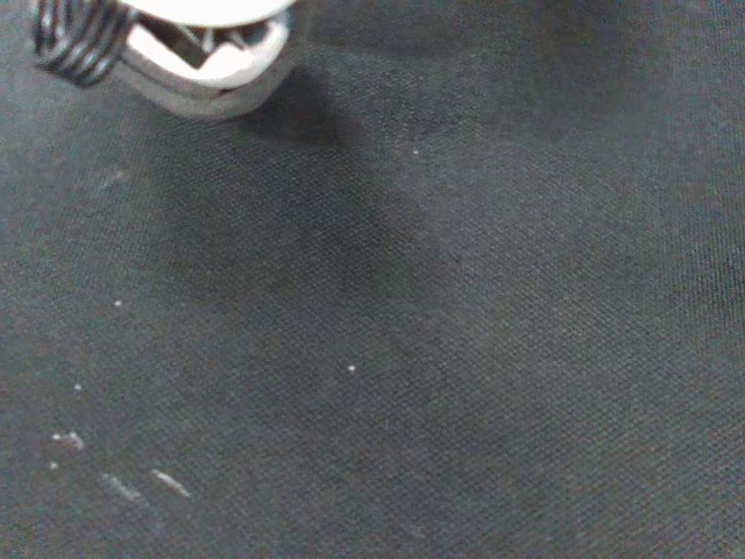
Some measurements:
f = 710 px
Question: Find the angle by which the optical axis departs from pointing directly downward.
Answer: 25°.

